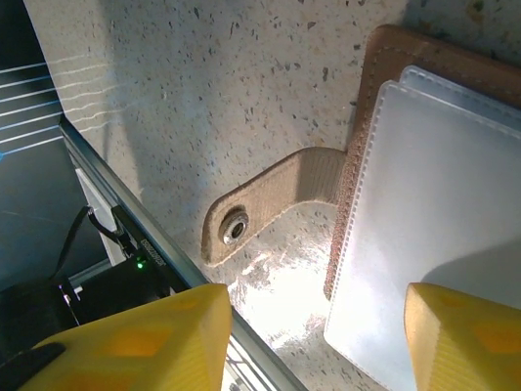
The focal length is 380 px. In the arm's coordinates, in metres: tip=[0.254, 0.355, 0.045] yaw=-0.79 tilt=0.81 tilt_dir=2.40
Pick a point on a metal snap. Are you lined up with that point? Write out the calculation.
Metal snap: pixel (233, 228)
Going straight down, the gripper lands at: (381, 253)
Gap right in the image ≈ -0.027 m
Gap up in the image ≈ 0.011 m
Image right, in the arm's axes = (cos(yaw), sin(yaw)) = (cos(-0.79), sin(-0.79)) = (0.704, -0.710)
Image up, in the arm's axes = (-sin(yaw), cos(yaw)) = (0.710, 0.704)
Move = gap right · image right + gap up · image up = -0.027 · (0.704, -0.710) + 0.011 · (0.710, 0.704) = (-0.011, 0.027) m
New position = tip + move = (0.254, 0.355) + (-0.011, 0.027) = (0.243, 0.382) m
Distance to move = √((-0.011)² + 0.027²) = 0.029 m
Lined up (within 0.02 m)? 0.029 ≥ 0.02, so no
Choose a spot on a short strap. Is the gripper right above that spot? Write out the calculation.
Short strap: pixel (291, 187)
Going straight down, the gripper lands at: (381, 253)
Gap right in the image ≈ -0.029 m
Gap up in the image ≈ 0.013 m
Image right, in the arm's axes = (cos(yaw), sin(yaw)) = (cos(-0.79), sin(-0.79)) = (0.704, -0.710)
Image up, in the arm's axes = (-sin(yaw), cos(yaw)) = (0.710, 0.704)
Move = gap right · image right + gap up · image up = -0.029 · (0.704, -0.710) + 0.013 · (0.710, 0.704) = (-0.011, 0.030) m
New position = tip + move = (0.254, 0.355) + (-0.011, 0.030) = (0.243, 0.385) m
Distance to move = √((-0.011)² + 0.030²) = 0.032 m
Lined up (within 0.02 m)? 0.032 ≥ 0.02, so no
